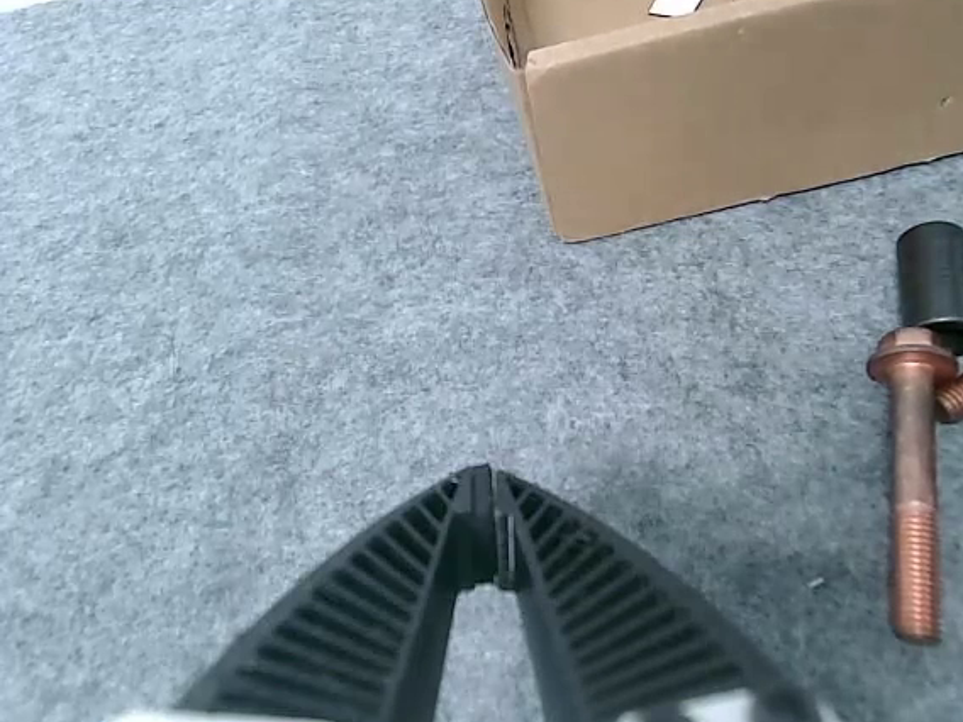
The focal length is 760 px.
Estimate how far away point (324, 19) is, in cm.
34.2
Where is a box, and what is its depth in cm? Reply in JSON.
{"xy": [826, 65], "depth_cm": 20.1}
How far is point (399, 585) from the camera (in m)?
0.100
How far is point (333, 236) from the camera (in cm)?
26.4
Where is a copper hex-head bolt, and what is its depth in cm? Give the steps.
Position in the image: (909, 361)
Endpoints: (912, 329), (912, 641)
Apparent size = 641 - 329 = 312 px
Actual size ≈ 7.3 cm
Distance from the camera = focal length · actual size / apparent size = 760 · 7.3 / 312 = 17.8 cm
